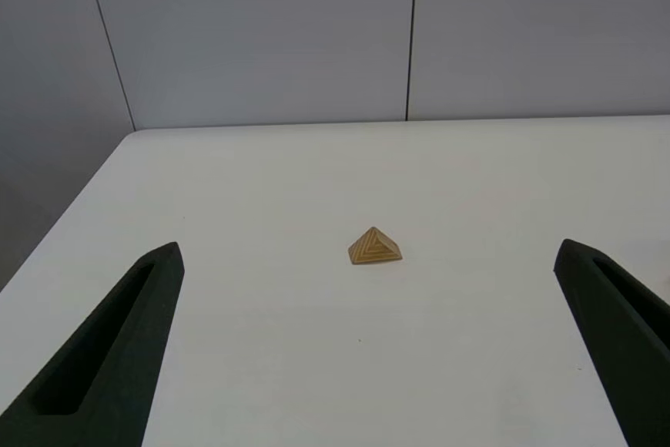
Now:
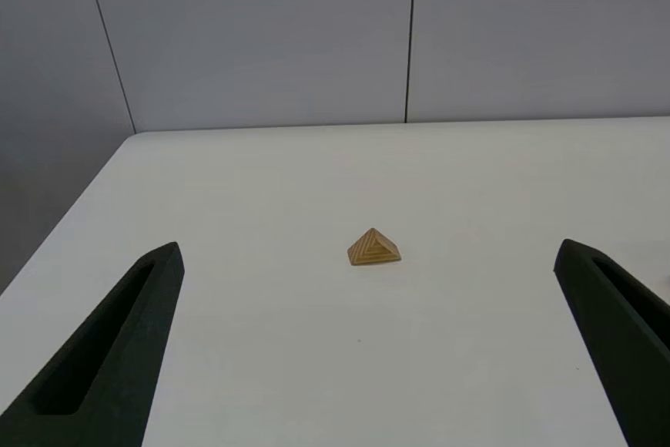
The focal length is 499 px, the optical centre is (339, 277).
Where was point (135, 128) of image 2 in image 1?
[135, 125]
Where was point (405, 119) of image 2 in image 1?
[406, 117]
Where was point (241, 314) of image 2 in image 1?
[241, 314]
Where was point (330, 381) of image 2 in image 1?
[331, 381]
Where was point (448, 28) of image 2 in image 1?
[449, 26]
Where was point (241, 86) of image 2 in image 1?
[241, 85]
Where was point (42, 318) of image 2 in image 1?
[41, 317]
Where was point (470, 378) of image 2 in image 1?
[472, 379]
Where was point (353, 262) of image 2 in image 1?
[353, 261]
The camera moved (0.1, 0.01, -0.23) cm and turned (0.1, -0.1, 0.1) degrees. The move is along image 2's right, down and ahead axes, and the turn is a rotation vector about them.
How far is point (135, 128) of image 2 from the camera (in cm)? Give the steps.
Same point in image 1: (135, 125)
Lens distortion: small
Corrected for the turn = (135, 125) rotated by (-0.1, 0.1, -0.1) degrees = (136, 126)
Disparity in y = 126 − 128 = -2 px, too small to triangulate
Depth by eye ≈ 72.6 cm
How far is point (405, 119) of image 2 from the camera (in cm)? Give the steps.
Same point in image 1: (406, 117)
Lens distortion: small
Corrected for the turn = (406, 117) rotated by (-0.1, 0.1, -0.1) degrees = (407, 118)
Disparity in x = 407 − 405 = 2 px, too small to triangulate
Depth by eye ≈ 71.7 cm
